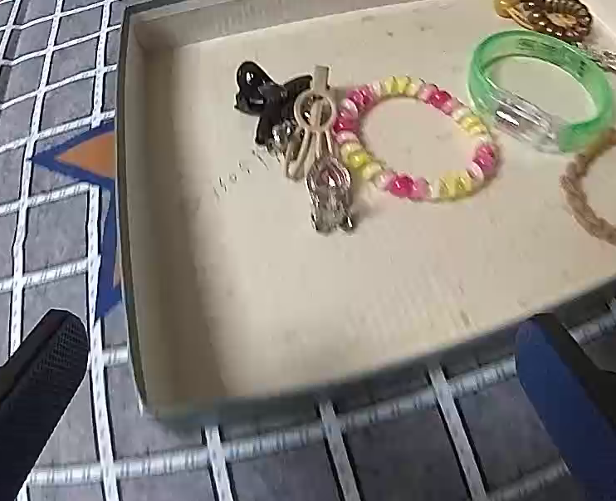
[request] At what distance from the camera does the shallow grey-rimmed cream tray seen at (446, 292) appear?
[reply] Looks like 18 cm.
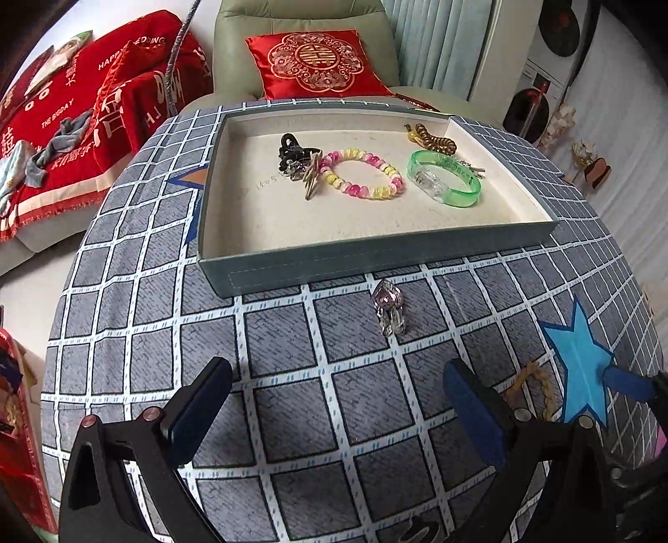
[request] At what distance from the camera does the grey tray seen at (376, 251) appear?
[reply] Looks like 14 cm.
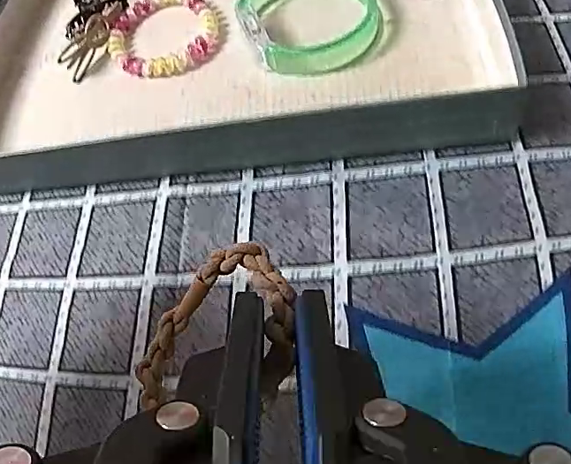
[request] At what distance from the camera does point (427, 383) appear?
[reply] Looks like 18 cm.
